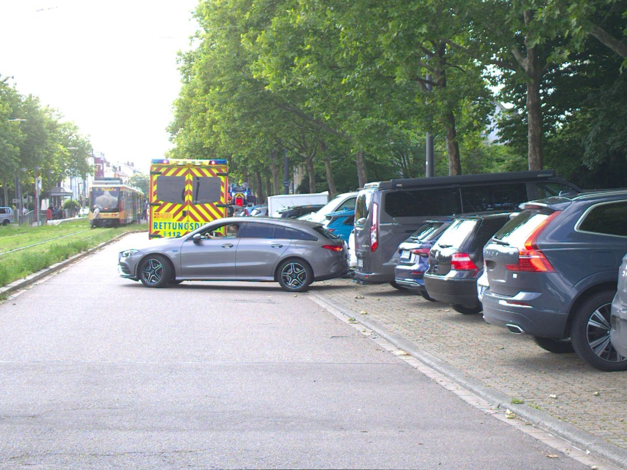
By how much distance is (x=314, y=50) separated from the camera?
1319 inches

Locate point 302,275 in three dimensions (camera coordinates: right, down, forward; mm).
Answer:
(-212, 793, 26210)

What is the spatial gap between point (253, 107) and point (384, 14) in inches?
1460

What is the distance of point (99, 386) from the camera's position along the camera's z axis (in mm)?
11690

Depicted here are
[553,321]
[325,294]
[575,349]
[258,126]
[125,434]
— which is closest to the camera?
[125,434]

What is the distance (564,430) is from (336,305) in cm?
1289

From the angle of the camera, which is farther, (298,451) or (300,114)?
(300,114)

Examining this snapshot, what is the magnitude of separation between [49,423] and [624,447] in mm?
4027

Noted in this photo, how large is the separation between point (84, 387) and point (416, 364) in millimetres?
3780

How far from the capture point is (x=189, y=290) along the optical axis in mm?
25435

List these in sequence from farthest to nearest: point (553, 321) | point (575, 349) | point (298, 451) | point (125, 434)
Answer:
1. point (575, 349)
2. point (553, 321)
3. point (125, 434)
4. point (298, 451)

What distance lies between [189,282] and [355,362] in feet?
46.9

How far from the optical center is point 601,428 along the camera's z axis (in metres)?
9.56

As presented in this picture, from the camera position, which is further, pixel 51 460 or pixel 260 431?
pixel 260 431

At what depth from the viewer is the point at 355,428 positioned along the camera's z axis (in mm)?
9807

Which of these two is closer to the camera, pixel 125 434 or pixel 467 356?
pixel 125 434

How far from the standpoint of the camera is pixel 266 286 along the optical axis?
89.9 ft

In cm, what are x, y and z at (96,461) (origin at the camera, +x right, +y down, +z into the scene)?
(-133, 138, 825)

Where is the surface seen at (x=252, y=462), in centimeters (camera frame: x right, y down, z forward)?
(-38, 141, 840)

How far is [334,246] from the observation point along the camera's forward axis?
85.2 feet

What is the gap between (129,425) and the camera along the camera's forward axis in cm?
963

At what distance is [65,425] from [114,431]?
41cm

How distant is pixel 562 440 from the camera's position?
9.28 metres
